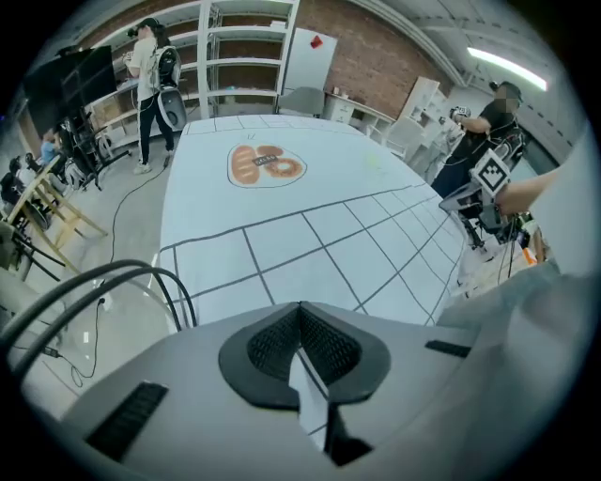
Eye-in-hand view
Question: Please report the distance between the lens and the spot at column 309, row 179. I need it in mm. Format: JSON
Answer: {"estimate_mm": 206}

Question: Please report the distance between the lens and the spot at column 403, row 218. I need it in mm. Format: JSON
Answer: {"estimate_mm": 201}

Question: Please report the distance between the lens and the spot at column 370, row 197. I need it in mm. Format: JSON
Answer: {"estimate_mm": 212}

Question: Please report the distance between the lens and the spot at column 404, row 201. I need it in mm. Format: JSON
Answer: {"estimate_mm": 233}

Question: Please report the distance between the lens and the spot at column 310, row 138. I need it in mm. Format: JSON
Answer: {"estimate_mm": 302}

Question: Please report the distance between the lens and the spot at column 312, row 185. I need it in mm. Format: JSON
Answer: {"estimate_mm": 200}

